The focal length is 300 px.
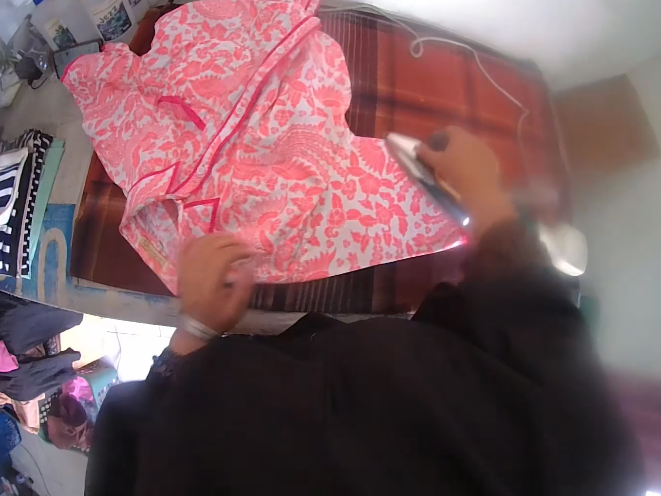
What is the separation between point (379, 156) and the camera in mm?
476

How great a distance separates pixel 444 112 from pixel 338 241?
1.082ft

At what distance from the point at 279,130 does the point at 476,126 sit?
39.5 centimetres

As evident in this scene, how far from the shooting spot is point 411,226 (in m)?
0.472

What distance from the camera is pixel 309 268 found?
0.434m

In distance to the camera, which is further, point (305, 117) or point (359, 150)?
point (359, 150)

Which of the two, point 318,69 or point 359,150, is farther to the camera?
point 359,150

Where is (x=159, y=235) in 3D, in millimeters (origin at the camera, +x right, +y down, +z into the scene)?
(-256, -18, 397)

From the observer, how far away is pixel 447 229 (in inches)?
18.95

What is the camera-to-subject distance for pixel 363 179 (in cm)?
46.8

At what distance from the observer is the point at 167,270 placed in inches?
15.65

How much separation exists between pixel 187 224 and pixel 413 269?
34.2 cm

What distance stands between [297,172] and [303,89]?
12.8 centimetres

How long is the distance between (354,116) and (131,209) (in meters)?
0.388

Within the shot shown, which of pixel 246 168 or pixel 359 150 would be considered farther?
pixel 359 150

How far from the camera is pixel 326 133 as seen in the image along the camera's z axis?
45.1 centimetres

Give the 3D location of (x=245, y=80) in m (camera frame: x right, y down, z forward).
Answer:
(-0.135, -0.254, 0.395)

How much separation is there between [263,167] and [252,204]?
59 mm

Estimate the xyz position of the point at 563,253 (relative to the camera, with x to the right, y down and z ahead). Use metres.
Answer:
(0.455, 0.013, 0.458)

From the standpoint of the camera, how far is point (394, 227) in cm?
46.5

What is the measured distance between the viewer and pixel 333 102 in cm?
43.1
